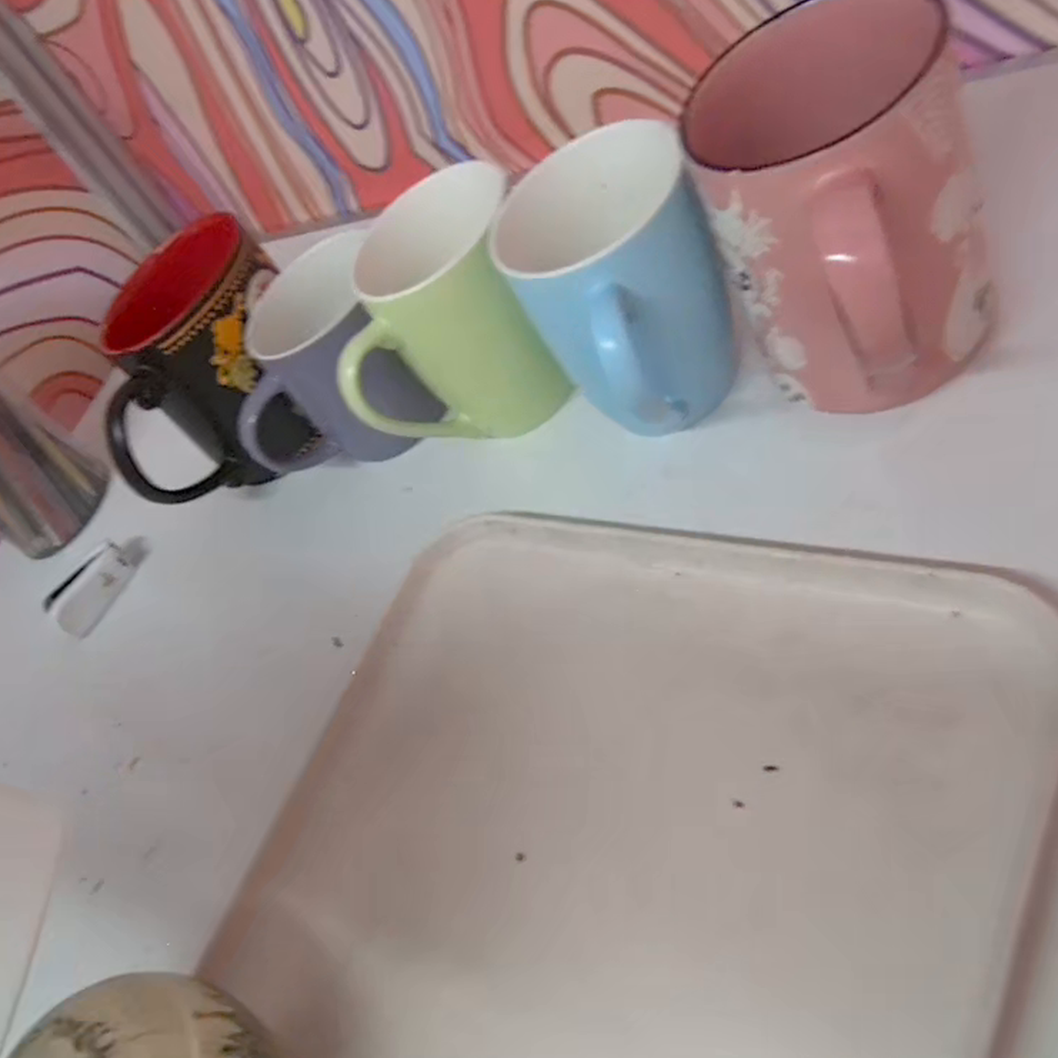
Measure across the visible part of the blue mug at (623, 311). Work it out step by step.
Physical span: about 12.8 cm
Edge pixels: (567, 144), (665, 433)
Span in the image = sqrt((665 - 567)^2 + (433 - 144)^2) = 305 px
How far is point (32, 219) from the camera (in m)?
0.82
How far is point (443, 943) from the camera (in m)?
0.35
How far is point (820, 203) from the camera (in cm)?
29.6
